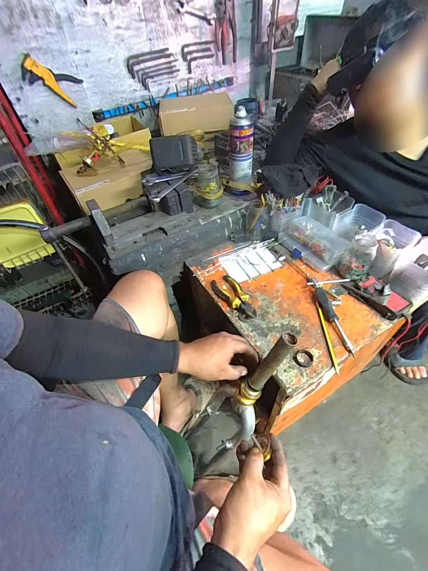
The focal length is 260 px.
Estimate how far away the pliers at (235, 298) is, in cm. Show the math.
Edges: (214, 279), (253, 319)
Actual size across the line of sight: about 13.2 cm
Apparent size = sqrt((253 - 214)^2 + (319 - 279)^2) = 56 px
Depth = focal length * actual size / apparent size = 260 * 13.2 / 56 = 61.3 cm
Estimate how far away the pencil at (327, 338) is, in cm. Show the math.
Edges: (317, 303), (337, 374)
Actual size across the line of sight: about 15.6 cm
Apparent size = sqrt((337 - 317)^2 + (374 - 303)^2) = 74 px
Depth = focal length * actual size / apparent size = 260 * 15.6 / 74 = 54.8 cm
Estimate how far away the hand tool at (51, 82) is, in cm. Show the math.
Edges: (23, 55), (82, 83)
Actual size across the line of sight: about 21.7 cm
Apparent size = sqrt((82 - 23)^2 + (83 - 55)^2) = 65 px
Depth = focal length * actual size / apparent size = 260 * 21.7 / 65 = 86.8 cm
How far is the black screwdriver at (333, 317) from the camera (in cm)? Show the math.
Edges: (313, 279), (351, 355)
Actual size across the line of sight: about 18.7 cm
Apparent size = sqrt((351 - 313)^2 + (355 - 279)^2) = 85 px
Depth = focal length * actual size / apparent size = 260 * 18.7 / 85 = 57.2 cm
